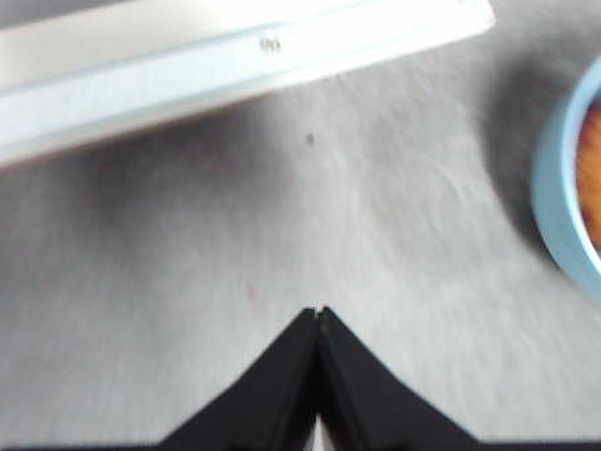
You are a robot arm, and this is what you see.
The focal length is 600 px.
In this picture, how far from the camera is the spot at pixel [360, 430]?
3.2 in
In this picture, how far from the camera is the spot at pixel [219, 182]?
9.5 in
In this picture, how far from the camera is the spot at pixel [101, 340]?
8.9 in
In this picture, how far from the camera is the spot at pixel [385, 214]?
9.9 in
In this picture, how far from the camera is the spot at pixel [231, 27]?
8.0 in
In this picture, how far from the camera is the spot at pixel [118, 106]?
7.6 in
